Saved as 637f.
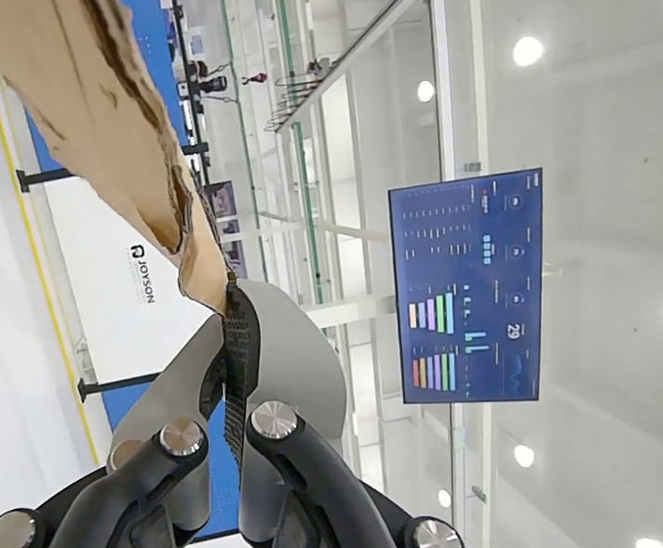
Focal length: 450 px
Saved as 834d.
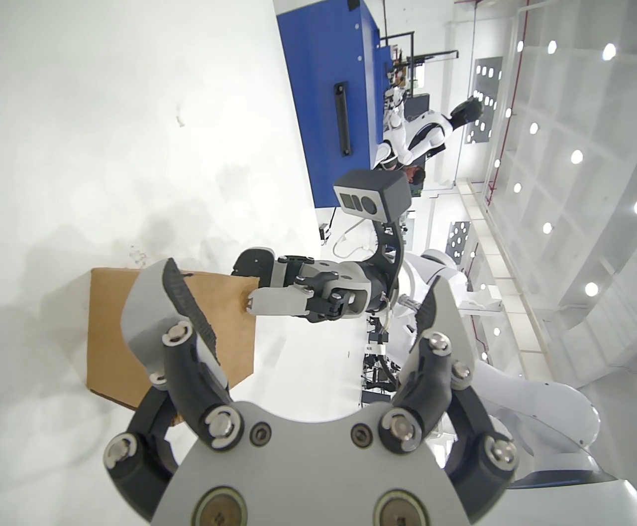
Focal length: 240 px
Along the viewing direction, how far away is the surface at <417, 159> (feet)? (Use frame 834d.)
7.1ft

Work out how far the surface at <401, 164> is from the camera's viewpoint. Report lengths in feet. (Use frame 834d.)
6.8ft

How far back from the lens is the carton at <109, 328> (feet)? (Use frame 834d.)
0.5ft

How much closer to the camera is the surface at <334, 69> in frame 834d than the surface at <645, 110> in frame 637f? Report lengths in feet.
9.9ft

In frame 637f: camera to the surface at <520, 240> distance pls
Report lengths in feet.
10.5ft

